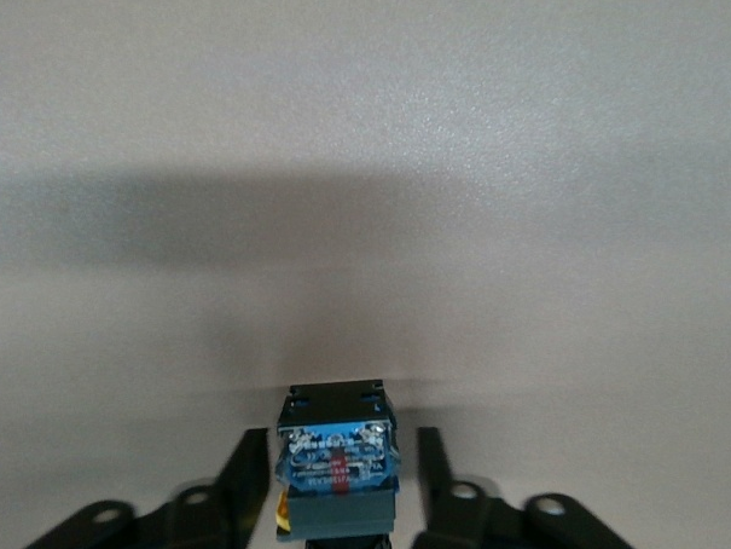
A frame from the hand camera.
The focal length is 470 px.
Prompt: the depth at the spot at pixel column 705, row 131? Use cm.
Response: 14.2

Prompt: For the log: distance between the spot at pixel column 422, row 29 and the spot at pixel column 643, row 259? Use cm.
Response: 10.0

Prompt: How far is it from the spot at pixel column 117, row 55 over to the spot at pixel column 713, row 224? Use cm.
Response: 18.9

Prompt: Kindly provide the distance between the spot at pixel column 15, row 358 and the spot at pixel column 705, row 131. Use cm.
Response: 22.9

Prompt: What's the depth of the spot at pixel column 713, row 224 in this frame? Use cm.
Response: 14.8

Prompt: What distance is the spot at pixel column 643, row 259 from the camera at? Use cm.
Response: 15.0

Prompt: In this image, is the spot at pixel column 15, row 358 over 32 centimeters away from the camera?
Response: Nope.

